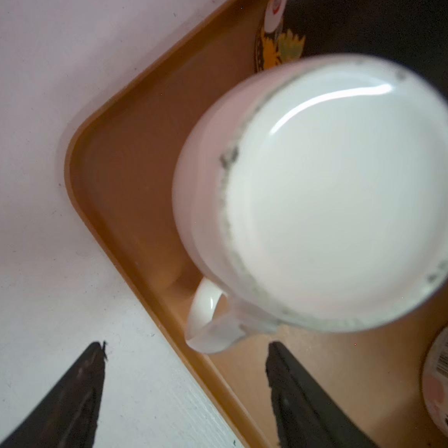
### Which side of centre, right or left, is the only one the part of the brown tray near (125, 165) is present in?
left

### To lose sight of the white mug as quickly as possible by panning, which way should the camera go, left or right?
left

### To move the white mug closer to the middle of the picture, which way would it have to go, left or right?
left

